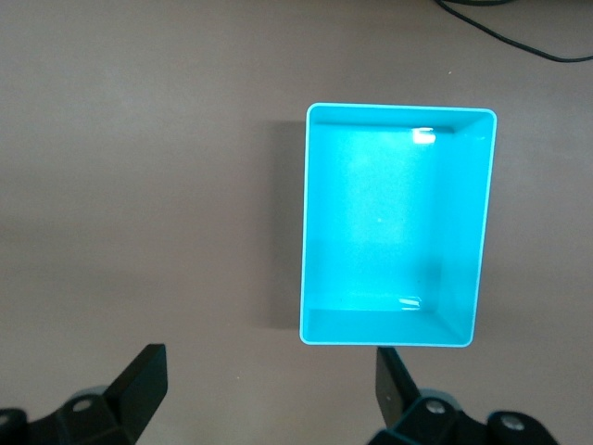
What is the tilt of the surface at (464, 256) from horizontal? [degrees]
84
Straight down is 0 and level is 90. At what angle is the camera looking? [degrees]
10
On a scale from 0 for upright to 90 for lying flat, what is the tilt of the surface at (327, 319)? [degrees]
2
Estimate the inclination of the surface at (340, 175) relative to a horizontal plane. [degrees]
0
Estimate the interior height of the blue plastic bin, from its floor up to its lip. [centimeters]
10
